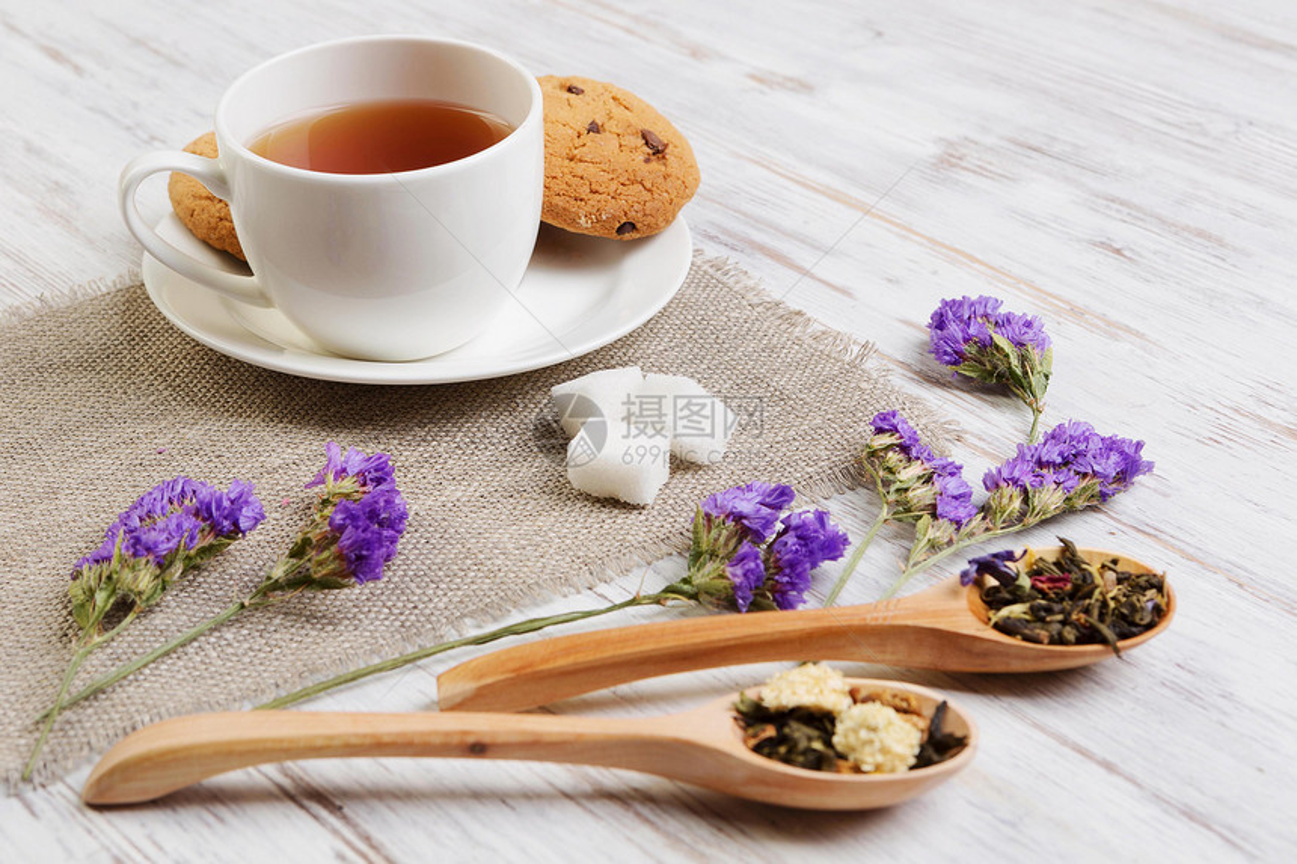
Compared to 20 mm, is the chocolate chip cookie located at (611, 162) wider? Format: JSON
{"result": true}
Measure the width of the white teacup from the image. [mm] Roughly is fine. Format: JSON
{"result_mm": 107}
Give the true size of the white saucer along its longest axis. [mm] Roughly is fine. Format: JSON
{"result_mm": 137}
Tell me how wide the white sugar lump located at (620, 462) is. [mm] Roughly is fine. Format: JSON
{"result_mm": 26}
